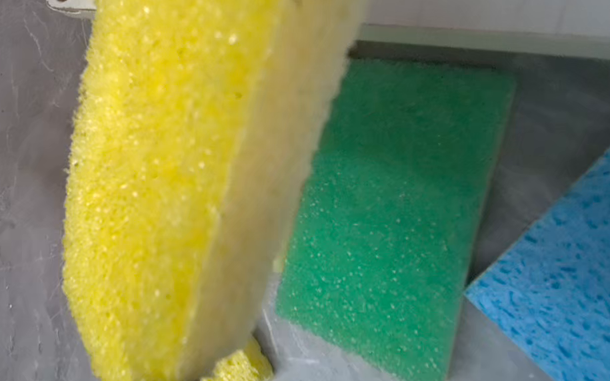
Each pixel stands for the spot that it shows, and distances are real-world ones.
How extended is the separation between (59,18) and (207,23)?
361 millimetres

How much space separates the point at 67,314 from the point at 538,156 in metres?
0.293

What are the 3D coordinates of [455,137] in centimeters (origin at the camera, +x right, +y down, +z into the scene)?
(5.4, -2.0, 19.5)

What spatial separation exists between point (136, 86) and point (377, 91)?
14.2 centimetres

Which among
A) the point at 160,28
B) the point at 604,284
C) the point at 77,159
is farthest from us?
the point at 604,284

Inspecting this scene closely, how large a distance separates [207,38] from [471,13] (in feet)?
0.344

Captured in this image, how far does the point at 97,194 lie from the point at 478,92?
5.95 inches

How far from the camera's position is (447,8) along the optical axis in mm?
153

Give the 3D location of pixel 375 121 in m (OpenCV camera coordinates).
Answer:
(0.027, -0.029, 0.209)

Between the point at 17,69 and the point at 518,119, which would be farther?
the point at 17,69

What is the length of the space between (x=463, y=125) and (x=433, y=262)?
5.0cm

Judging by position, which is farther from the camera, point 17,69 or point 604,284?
point 17,69

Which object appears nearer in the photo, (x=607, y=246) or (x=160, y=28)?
(x=160, y=28)

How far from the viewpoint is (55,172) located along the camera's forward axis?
12.92 inches

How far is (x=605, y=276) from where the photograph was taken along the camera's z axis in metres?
0.182

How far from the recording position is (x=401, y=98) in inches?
8.10

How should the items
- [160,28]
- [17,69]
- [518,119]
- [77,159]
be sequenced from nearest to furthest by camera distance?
[160,28]
[77,159]
[518,119]
[17,69]

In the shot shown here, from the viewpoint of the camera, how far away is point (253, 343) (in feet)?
0.781

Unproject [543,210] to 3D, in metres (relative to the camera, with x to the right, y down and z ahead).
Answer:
(0.083, 0.005, 0.202)

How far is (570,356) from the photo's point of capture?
0.606 ft

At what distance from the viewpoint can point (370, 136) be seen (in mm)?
209

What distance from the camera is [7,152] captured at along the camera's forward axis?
0.363m

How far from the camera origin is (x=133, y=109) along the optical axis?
0.279 feet
